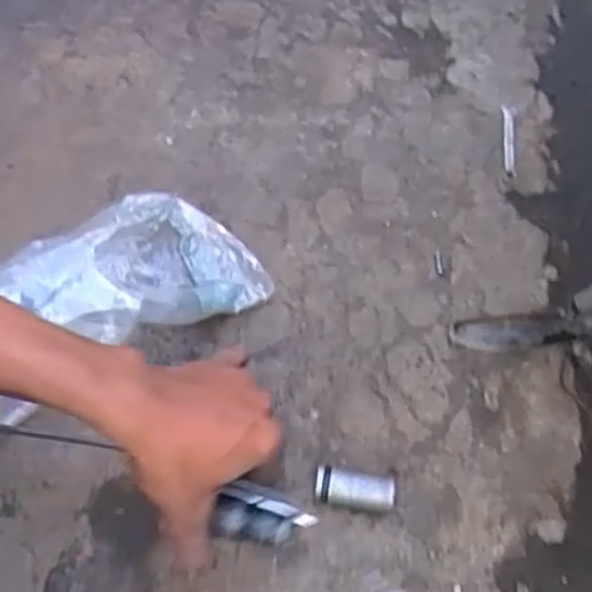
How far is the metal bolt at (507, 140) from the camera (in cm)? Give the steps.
Opposite edges: (507, 106), (510, 176)
Actual size ≈ 7.4 cm
Size in pixels = √((510 - 507)² + (176 - 106)²) = 70 px
Focal length ≈ 720 px
Distance from the camera = focal length · actual size / size in pixels = 720 · 7.4 / 70 = 76.1 cm
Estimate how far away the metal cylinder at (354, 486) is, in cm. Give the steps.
Opposite edges: (314, 482), (395, 497)
Actual size ≈ 6.2 cm
Size in pixels = √((395 - 314)² + (497 - 482)²) = 82 px
Distance from the camera = focal length · actual size / size in pixels = 720 · 6.2 / 82 = 54.4 cm
